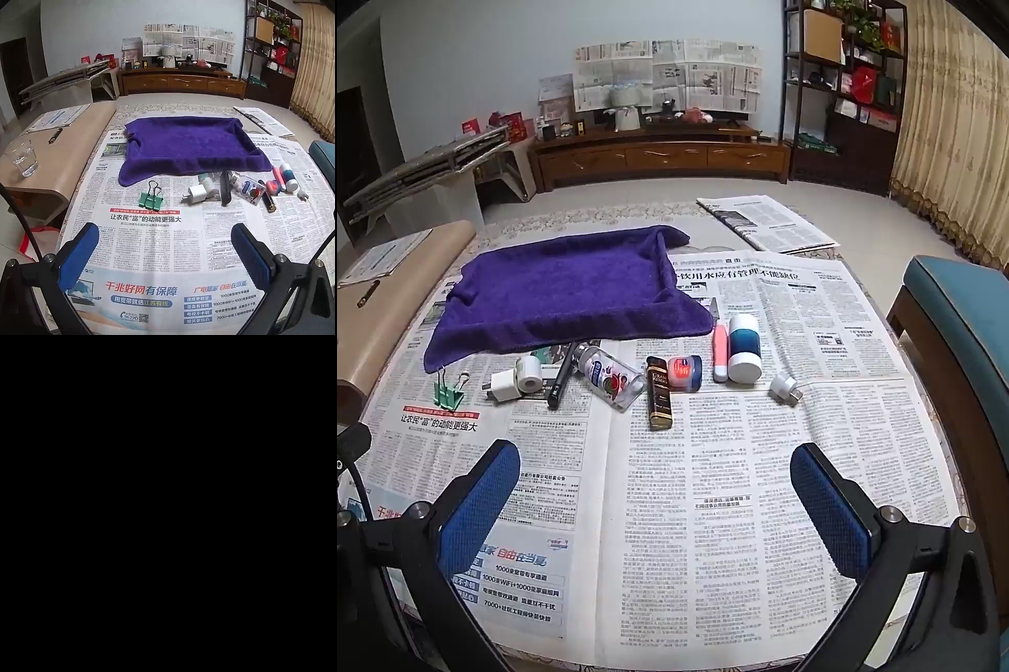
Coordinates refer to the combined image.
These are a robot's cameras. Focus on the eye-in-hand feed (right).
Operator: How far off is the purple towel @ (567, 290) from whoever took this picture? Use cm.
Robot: 45.0
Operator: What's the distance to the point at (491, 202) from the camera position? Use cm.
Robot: 202.0
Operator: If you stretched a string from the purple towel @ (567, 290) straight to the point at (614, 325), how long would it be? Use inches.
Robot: 5.0
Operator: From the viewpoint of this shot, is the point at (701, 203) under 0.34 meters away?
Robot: no
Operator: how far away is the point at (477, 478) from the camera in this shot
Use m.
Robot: 0.071
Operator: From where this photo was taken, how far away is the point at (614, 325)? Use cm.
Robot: 37.5
